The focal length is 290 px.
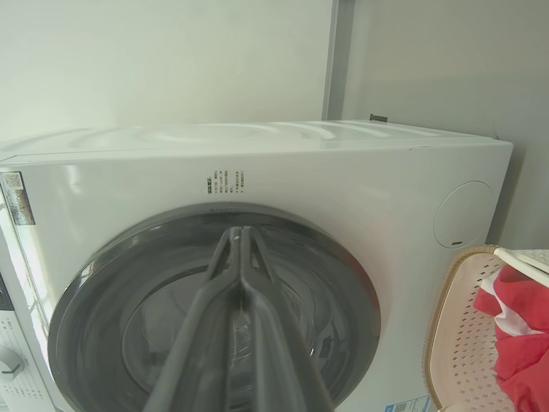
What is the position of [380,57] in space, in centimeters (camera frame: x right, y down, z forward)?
(28.4, -39.9, 82.0)

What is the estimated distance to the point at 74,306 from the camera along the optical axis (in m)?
0.355

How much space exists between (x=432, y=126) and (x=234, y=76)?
0.582m

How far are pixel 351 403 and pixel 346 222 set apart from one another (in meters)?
0.407

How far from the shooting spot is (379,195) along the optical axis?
1.414ft

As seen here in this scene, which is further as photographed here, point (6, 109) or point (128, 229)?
point (6, 109)

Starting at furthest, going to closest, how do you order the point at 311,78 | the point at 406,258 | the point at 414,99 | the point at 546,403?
the point at 311,78, the point at 414,99, the point at 406,258, the point at 546,403

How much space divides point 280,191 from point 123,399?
430mm

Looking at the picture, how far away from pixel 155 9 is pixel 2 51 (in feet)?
1.501

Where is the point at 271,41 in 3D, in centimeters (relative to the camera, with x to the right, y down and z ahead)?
(-0.9, -49.5, 90.7)

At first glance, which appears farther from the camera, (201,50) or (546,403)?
(201,50)

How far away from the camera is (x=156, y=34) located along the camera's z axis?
2.758 ft

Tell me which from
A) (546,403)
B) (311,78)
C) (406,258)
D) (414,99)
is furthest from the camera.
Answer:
(311,78)

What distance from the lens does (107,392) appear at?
0.417 m

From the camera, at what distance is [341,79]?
99.8cm

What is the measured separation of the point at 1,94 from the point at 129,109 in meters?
0.374

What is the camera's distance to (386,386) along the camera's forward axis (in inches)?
22.71

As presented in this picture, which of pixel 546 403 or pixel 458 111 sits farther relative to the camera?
pixel 458 111

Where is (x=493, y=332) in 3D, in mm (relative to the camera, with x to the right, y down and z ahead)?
(334, 193, 439)

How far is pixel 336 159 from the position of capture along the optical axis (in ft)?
1.321

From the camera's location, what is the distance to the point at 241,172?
379 mm

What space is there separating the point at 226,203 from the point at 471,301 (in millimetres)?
378

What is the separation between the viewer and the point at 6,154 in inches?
15.01
